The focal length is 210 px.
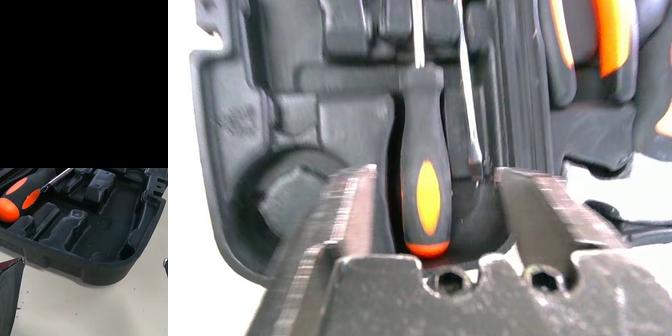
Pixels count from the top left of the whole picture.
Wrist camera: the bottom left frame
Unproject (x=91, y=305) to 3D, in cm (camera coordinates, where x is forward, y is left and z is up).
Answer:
(14.3, -0.5, -3.6)

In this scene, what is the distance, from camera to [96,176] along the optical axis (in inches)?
8.24

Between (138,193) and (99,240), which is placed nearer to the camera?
(99,240)

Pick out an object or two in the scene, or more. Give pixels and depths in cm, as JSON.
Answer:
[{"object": "open case", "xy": [83, 240], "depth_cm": 17.5}]

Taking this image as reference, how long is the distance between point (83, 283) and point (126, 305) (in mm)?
34

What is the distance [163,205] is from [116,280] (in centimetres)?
8.3

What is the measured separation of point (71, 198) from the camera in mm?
202

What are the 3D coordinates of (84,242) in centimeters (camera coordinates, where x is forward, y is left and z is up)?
(17.4, 0.0, 0.8)

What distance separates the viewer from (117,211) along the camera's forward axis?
0.208 m

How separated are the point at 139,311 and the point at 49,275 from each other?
69mm

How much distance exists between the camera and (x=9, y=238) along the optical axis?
0.141m

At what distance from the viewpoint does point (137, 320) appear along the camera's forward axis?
0.453 feet

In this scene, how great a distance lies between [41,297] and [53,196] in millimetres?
106

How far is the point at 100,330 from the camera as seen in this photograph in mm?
131

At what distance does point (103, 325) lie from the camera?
133 mm

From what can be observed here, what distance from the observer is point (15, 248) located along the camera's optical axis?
148mm

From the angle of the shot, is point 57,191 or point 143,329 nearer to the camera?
point 143,329

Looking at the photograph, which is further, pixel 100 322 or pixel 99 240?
pixel 99 240
